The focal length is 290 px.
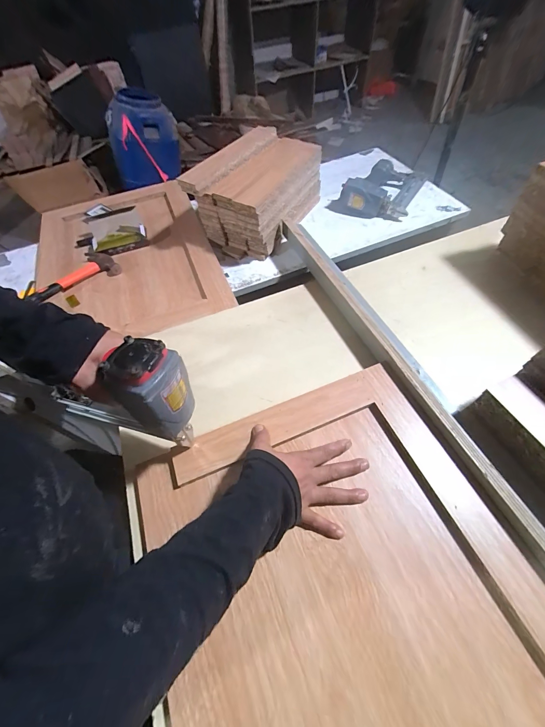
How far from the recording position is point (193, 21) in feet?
6.237

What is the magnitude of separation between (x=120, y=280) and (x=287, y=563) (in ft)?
2.131

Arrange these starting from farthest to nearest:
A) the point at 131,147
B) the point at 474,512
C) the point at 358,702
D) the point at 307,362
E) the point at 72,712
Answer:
the point at 131,147 > the point at 307,362 > the point at 474,512 > the point at 358,702 > the point at 72,712

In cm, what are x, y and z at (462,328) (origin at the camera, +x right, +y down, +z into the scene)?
(34.4, -6.4, 53.2)

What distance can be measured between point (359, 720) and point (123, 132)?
2.065 metres

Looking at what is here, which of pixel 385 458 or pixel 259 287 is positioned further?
pixel 259 287

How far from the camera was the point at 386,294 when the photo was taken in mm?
583

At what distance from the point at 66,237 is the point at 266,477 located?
2.931ft

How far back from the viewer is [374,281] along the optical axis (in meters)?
0.599

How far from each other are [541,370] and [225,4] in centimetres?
267.0

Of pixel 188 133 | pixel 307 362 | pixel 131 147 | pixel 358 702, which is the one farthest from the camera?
pixel 188 133

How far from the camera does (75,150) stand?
1942 mm

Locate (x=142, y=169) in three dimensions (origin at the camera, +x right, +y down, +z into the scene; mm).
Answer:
(-774, -1154, 1744)

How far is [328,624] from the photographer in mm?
302

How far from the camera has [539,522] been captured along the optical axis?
313 millimetres

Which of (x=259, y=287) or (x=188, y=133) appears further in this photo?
(x=188, y=133)

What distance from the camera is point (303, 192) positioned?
71.4 cm

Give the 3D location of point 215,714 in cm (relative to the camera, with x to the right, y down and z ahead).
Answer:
(-5.3, 32.5, 27.1)

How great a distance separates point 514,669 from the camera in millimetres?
274

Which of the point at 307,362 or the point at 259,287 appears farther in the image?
the point at 259,287

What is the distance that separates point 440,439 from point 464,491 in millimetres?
65

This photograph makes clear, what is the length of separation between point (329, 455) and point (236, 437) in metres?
0.129

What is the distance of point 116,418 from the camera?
39.6 cm
